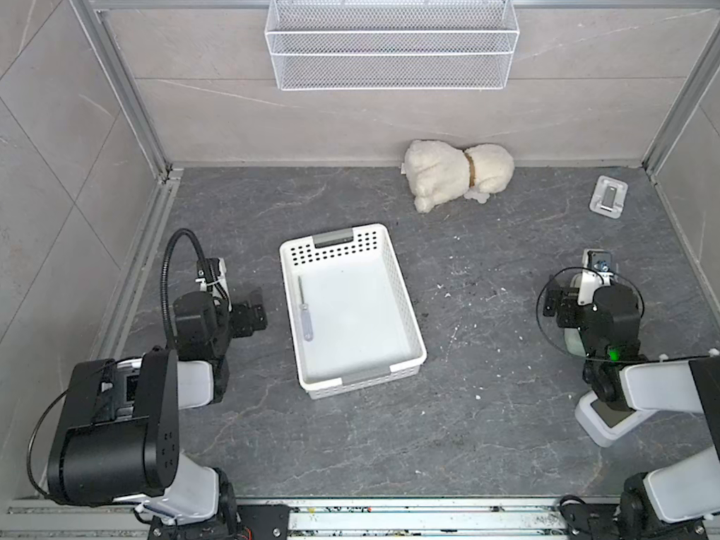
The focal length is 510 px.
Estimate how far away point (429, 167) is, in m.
1.100
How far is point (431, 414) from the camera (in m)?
0.865
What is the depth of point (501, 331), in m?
0.962
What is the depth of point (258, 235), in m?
1.110
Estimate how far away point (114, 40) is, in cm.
100.7
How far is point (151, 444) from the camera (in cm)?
45.0
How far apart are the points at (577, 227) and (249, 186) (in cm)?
74.5
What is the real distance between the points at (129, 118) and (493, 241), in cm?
83.1
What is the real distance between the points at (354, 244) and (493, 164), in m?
0.350
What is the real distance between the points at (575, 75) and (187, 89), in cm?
82.7
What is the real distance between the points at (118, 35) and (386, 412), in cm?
87.3
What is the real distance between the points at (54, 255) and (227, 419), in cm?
40.1
